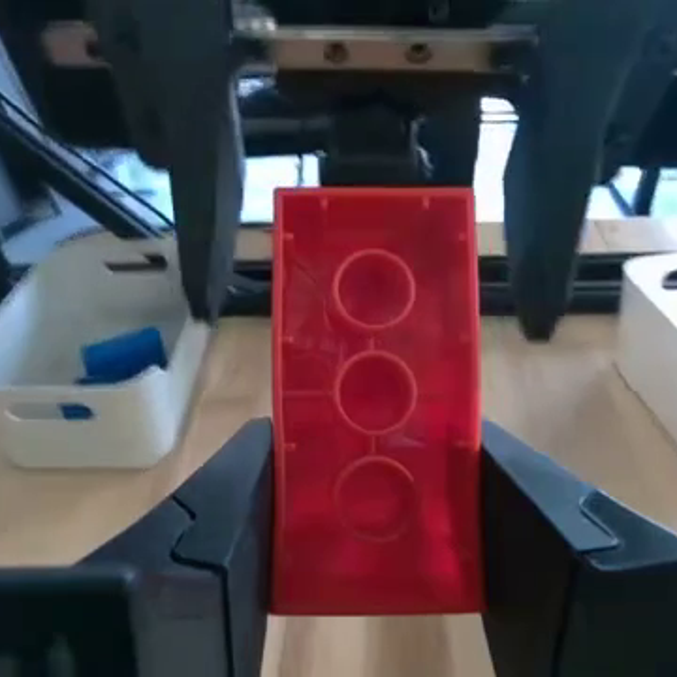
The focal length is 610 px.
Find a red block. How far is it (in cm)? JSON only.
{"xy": [375, 288], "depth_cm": 9.3}
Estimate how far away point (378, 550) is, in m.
0.087
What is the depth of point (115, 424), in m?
0.388
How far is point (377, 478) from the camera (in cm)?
8.8
